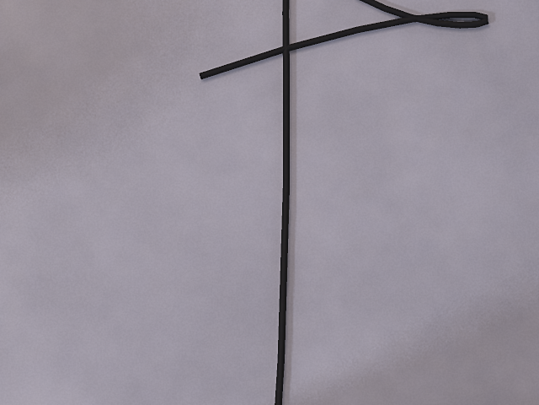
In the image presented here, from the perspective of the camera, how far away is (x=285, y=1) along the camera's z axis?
0.604 meters

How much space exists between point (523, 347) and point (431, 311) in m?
0.042

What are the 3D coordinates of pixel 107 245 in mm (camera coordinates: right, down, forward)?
(-71, 19, 574)

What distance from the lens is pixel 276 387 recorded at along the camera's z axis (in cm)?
55.9

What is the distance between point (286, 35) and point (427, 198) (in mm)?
98

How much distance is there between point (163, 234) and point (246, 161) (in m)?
0.049

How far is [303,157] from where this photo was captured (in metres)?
0.588

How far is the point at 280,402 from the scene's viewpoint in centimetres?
55.7

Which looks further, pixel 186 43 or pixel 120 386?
pixel 186 43

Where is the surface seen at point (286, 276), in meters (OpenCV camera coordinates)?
(0.007, 0.032, 0.571)

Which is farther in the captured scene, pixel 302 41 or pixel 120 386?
pixel 302 41

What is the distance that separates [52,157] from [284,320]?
0.411 ft

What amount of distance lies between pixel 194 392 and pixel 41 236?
0.313 feet

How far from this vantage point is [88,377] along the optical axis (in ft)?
1.834

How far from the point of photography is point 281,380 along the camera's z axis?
55.9 centimetres

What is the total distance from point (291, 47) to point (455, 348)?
15.3 centimetres

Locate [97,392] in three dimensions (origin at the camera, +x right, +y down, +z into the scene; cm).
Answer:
(-7.3, 8.0, 55.7)

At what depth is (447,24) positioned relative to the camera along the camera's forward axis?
1.982 feet

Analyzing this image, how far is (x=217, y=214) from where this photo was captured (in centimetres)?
58.0

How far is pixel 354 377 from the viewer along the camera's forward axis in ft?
1.849

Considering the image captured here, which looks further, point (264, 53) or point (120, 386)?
point (264, 53)
